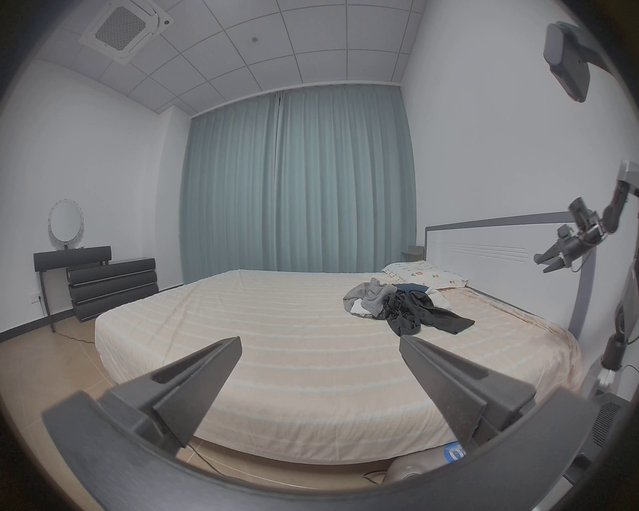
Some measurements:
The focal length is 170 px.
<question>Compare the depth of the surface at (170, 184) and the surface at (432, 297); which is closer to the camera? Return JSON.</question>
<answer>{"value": "surface at (432, 297)"}</answer>
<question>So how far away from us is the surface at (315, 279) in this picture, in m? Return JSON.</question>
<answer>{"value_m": 1.43}</answer>
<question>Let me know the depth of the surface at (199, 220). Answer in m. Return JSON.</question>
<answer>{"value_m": 2.20}</answer>
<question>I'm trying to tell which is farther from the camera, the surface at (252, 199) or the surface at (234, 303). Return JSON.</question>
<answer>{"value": "surface at (252, 199)"}</answer>
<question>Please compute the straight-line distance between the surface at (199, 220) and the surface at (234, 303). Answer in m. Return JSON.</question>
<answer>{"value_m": 2.05}</answer>
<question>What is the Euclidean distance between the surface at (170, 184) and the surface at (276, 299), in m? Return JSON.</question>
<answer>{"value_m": 2.63}</answer>
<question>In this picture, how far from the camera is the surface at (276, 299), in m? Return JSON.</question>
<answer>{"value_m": 0.92}</answer>
